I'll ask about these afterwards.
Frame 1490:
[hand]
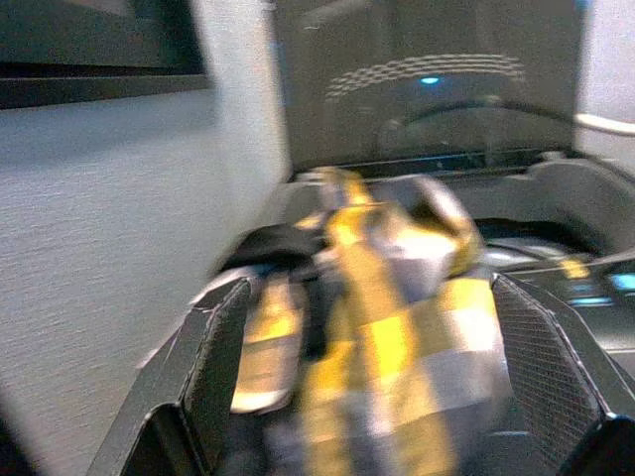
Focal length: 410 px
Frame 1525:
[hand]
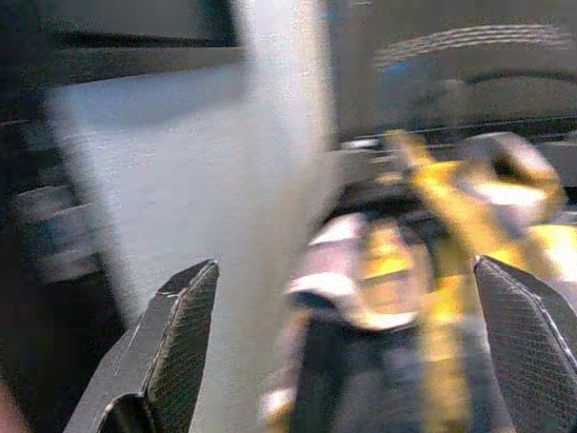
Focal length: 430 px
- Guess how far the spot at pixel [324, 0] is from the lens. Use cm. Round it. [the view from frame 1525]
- 64 centimeters.
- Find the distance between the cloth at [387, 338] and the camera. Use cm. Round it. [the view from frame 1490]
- 26 centimeters.
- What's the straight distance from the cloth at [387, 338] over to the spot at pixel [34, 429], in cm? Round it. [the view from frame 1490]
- 32 centimeters.
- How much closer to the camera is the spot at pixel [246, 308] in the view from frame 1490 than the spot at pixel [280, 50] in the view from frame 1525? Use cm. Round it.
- 74 centimeters.
